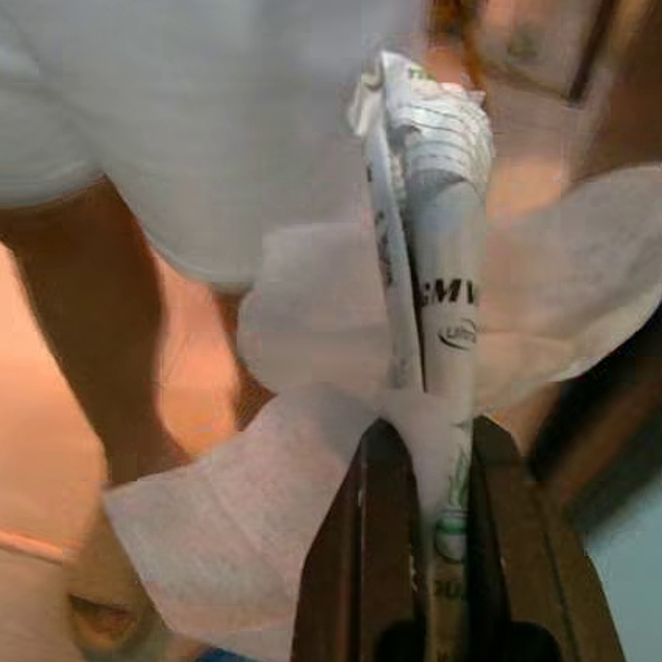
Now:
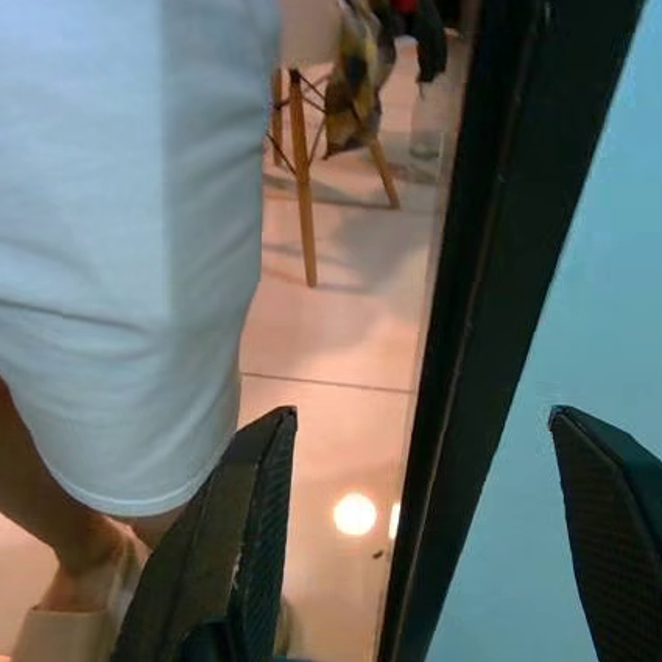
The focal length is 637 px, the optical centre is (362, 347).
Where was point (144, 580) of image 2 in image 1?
on the gripper
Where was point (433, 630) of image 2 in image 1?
hidden
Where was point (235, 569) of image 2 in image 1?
on the gripper
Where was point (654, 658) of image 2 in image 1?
on the gripper
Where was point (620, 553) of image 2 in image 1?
on the gripper
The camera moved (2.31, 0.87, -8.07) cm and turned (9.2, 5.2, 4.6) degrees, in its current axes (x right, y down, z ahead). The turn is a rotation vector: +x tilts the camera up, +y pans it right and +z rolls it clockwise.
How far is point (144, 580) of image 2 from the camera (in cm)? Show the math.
In image 1: it moves with the camera, so can't triangulate
Estimated depth ~ 7.5 cm
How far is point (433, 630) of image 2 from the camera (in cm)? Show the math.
In image 1: hidden, so can't triangulate
Estimated depth ~ 43.8 cm
